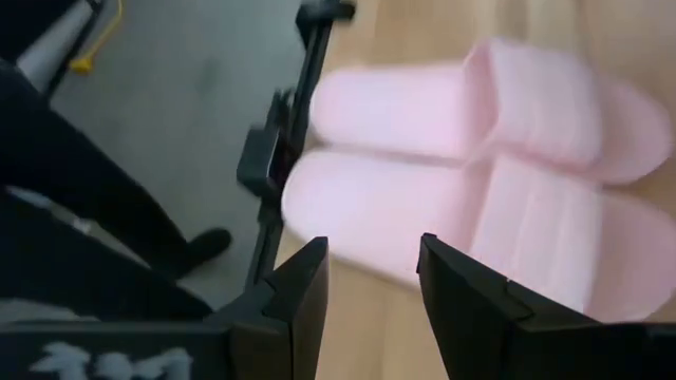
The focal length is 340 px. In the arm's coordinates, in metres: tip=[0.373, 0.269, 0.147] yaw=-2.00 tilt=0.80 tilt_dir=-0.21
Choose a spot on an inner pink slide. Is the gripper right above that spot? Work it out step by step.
Inner pink slide: pixel (576, 239)
Spot straight below the gripper: (400, 301)
Error right in the picture ≈ 0.103 m
Error up in the picture ≈ 0.025 m
Picture right, in the arm's axes = (cos(yaw), sin(yaw)) = (cos(-2.00), sin(-2.00)) = (-0.416, -0.909)
Picture up, in the arm's axes = (-sin(yaw), cos(yaw)) = (0.909, -0.416)
Move = error right × picture right + error up × picture up = 0.103 × (-0.416, -0.909) + 0.025 × (0.909, -0.416) = (-0.020, -0.104) m
New position = tip + move = (0.373, 0.269) + (-0.020, -0.104) = (0.353, 0.165) m
Distance to move = √((-0.020)² + (-0.104)²) = 0.106 m
Lined up (within 0.02 m)? 0.106 ≥ 0.02, so no
